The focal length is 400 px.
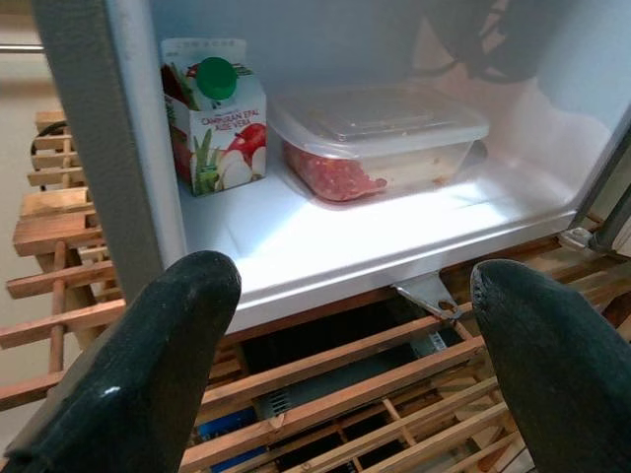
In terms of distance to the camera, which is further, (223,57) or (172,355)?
(223,57)

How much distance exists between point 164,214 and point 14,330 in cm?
15.1

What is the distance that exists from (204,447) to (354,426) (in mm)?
246

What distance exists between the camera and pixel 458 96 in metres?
0.46

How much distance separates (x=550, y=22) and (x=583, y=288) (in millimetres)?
235

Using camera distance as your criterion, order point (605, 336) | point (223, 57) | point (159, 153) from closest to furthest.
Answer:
point (605, 336)
point (159, 153)
point (223, 57)

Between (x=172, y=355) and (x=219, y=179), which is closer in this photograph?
(x=172, y=355)

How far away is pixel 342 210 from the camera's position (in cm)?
32.7

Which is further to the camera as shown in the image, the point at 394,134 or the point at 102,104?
the point at 394,134

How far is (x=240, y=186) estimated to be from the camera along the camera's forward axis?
331 millimetres

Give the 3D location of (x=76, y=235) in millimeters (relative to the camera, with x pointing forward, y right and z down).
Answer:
(325, -198, -1)

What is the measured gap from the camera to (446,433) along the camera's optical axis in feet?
1.35

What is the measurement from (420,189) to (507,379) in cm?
29.1

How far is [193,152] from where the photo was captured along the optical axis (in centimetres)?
28.6

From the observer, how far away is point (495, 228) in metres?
0.34

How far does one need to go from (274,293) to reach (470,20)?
0.35 metres

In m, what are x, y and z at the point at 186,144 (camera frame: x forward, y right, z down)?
(0.287, -0.095, -0.065)

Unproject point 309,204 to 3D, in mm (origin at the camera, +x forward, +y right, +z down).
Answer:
(327, -9, -25)

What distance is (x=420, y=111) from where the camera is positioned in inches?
14.15

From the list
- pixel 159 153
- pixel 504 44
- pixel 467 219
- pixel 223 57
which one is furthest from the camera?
pixel 504 44

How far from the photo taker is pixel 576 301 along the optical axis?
0.07 metres

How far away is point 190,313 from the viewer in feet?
0.24

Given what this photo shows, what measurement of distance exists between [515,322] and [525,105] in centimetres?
37.7
